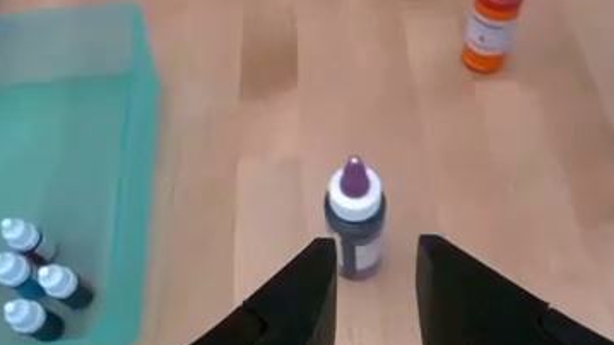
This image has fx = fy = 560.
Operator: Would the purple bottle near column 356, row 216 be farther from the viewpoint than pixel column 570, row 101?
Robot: no
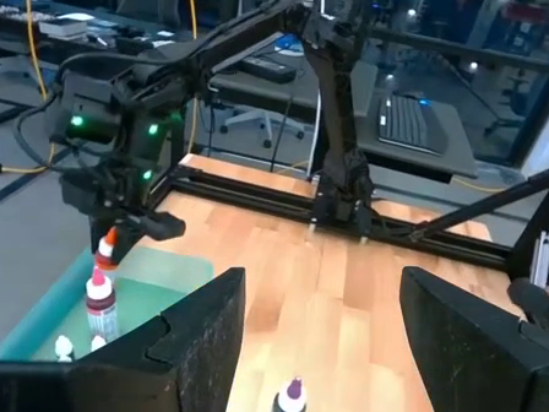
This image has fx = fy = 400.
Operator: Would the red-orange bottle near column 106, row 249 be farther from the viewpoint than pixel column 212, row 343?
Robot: yes
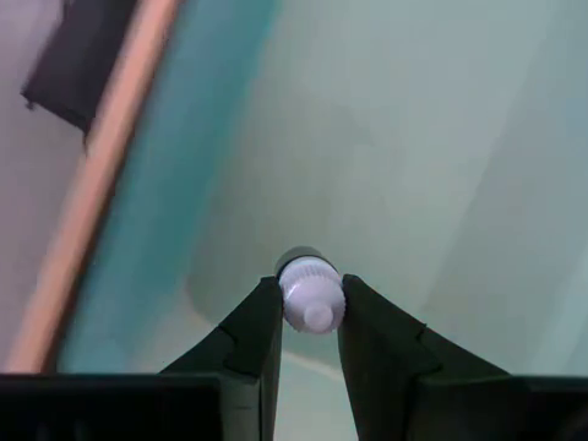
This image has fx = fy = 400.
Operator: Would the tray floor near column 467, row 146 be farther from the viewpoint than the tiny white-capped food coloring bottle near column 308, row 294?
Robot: yes
